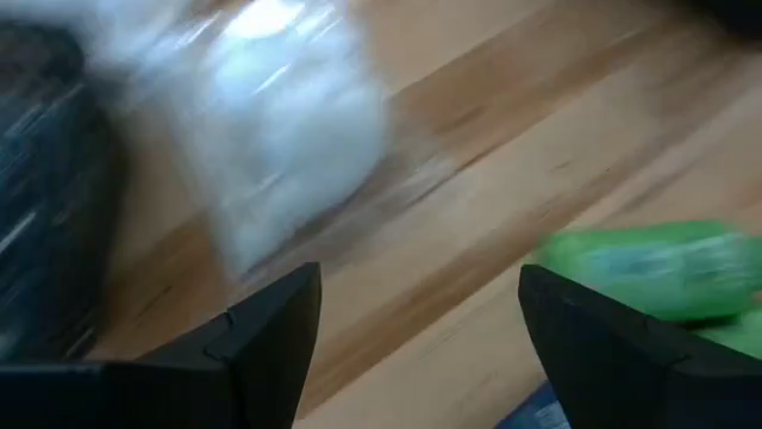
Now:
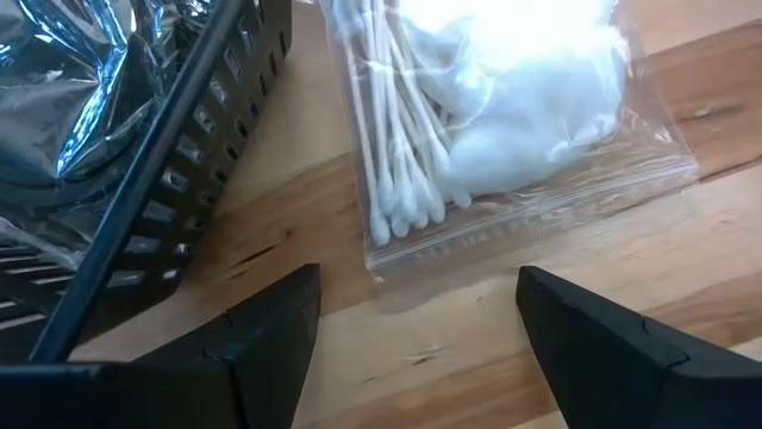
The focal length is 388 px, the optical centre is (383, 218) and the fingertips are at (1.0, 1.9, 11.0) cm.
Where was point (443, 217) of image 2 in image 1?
[277, 248]
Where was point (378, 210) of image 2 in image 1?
[232, 252]
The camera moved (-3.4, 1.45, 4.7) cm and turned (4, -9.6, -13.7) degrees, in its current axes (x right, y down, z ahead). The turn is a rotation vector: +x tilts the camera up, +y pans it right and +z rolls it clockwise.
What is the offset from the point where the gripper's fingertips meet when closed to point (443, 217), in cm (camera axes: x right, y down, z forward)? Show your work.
In image 1: (277, 248)
Lens distortion: small
Corrected for the turn = (277, 248) rotated by (-4, 9.6, 13.7) degrees = (336, 256)
Shift in x = 336 - 443 = -107 px
Pixels from centre = 336 - 383 = -47 px
Depth = (focal length * move right - pixels from centre * move ahead) / shift = (388 * (-3.4) - (-47) * 4.7) / (-107) = (-1319.2 - (-220.9)) / (-107) = -1098.3 / (-107) = 10.3 cm
Right of the camera = (x - centre x) * depth / focal length = (443 - 383) * 10.3 / 388 = 1.6 cm
Down from the camera = (y - centre y) * depth / focal length = (217 - 218) * 10.3 / 388 = 0.0 cm
From the fingertips = (right, down, depth) - fingertips = (1.6, 0.0, 10.3) - (1.0, 1.9, 11.0) = (0.6, -1.9, -0.7) cm
Is that point where the fingertips would close? no
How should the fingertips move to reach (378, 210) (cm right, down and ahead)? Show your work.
In image 1: (232, 252)
Lens distortion: small
Corrected for the turn = (232, 252) rotated by (-4, 9.6, 13.7) degrees = (295, 249)
Shift in x = 295 - 378 = -83 px
Pixels from centre = 295 - 383 = -88 px
Depth = (focal length * move right - pixels from centre * move ahead) / shift = (388 * (-3.4) - (-88) * 4.7) / (-83) = (-1319.2 - (-413.6)) / (-83) = -905.6 / (-83) = 10.9 cm
Right of the camera = (x - centre x) * depth / focal length = (378 - 383) * 10.9 / 388 = -0.1 cm
Down from the camera = (y - centre y) * depth / focal length = (210 - 218) * 10.9 / 388 = -0.2 cm
From the fingertips = (right, down, depth) - fingertips = (-0.1, -0.2, 10.9) - (1.0, 1.9, 11.0) = (-1.1, -2.1, -0.1) cm
Is that point where the fingertips would close? no
